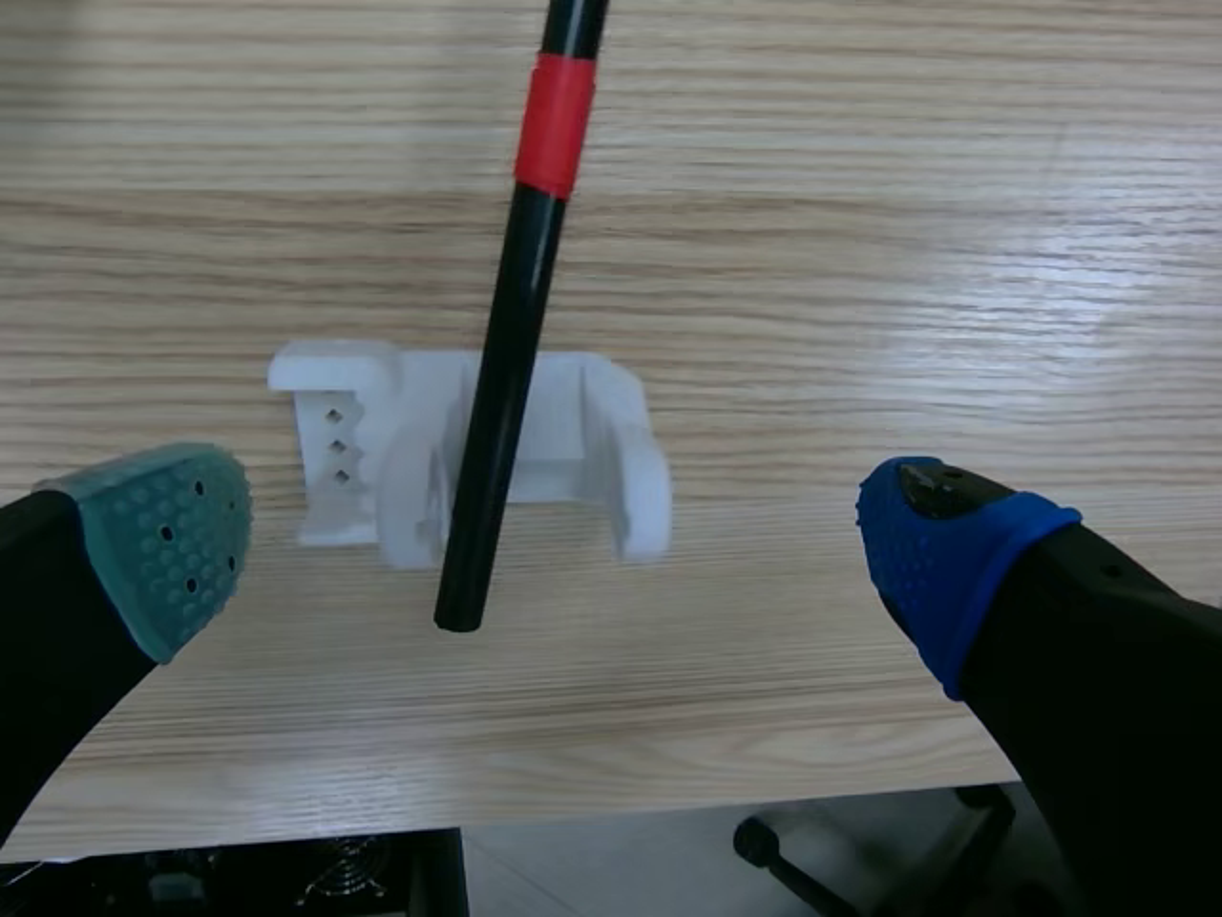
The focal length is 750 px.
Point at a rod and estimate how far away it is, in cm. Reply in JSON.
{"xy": [501, 383], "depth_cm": 16.2}
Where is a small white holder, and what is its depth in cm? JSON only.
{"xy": [602, 449], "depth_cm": 17.3}
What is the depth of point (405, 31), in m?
0.162
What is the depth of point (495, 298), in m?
0.159
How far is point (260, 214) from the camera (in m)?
0.173
